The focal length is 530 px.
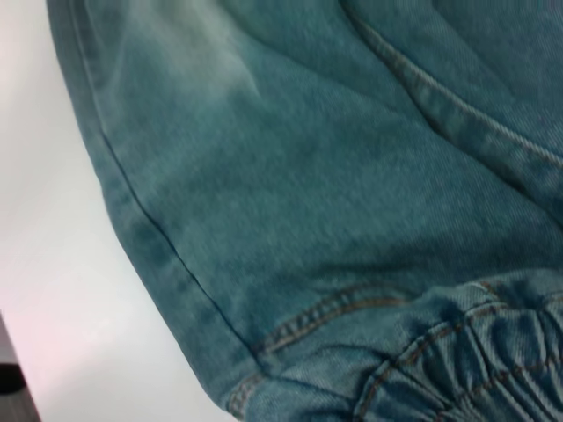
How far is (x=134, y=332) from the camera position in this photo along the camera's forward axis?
0.921 ft

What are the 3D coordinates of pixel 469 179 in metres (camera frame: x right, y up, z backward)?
(0.076, 0.014, -0.223)

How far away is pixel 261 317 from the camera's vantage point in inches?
9.89

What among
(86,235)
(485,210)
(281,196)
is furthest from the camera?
(86,235)

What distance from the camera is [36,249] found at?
0.326 meters

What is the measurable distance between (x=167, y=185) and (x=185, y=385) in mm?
107

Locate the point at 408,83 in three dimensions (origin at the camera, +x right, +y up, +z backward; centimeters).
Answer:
(5.7, 6.0, -25.2)

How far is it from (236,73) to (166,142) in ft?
0.184

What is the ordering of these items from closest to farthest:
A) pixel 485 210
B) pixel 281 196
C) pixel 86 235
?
1. pixel 485 210
2. pixel 281 196
3. pixel 86 235

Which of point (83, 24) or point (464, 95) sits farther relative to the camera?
point (83, 24)

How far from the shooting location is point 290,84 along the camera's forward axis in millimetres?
274

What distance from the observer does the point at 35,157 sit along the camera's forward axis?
35.0cm

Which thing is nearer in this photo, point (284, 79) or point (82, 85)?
point (284, 79)

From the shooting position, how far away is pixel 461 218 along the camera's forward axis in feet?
0.730

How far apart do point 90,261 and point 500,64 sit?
237 mm

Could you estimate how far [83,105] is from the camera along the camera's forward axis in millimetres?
344

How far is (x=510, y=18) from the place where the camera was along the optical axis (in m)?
0.240

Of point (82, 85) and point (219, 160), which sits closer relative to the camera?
point (219, 160)

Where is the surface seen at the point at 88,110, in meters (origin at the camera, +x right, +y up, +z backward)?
(-0.126, 0.065, -0.341)

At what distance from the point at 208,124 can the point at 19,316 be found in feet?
0.521

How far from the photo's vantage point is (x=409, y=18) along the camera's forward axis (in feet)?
0.840

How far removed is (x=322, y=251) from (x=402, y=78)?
90 mm

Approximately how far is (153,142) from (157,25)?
0.082 m
